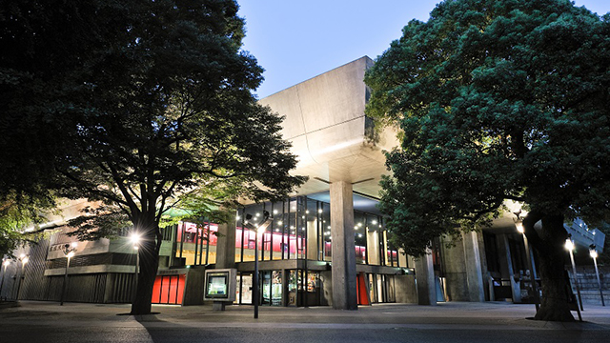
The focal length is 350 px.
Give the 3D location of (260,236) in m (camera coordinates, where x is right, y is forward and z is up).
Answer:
(-3.54, 28.14, -5.21)

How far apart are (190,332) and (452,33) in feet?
43.8

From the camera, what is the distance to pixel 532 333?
941 centimetres

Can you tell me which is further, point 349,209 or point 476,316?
point 349,209

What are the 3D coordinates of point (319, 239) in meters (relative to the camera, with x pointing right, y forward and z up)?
(1.19, 28.31, -5.47)

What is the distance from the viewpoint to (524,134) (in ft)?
38.6

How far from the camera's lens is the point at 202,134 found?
1422 cm

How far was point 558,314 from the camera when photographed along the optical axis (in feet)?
40.1

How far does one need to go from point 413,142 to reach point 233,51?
759cm

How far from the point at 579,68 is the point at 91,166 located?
1574 centimetres

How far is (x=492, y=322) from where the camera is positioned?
12.5 metres

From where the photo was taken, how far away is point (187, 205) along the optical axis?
19.9m

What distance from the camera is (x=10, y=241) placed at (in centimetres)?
2366

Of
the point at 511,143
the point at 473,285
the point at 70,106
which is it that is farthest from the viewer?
the point at 473,285

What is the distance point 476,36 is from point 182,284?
27.9 meters

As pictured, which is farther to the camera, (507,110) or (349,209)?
(349,209)

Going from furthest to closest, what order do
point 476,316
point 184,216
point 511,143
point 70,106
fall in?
point 184,216, point 476,316, point 511,143, point 70,106

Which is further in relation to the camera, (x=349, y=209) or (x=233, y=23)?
(x=349, y=209)

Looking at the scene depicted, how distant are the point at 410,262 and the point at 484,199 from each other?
25756mm

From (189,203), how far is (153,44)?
10.1m

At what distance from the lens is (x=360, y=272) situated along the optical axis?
1083 inches

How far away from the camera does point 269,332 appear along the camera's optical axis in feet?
30.9

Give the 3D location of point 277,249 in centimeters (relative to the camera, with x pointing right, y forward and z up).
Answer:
(-215, 2795, -616)
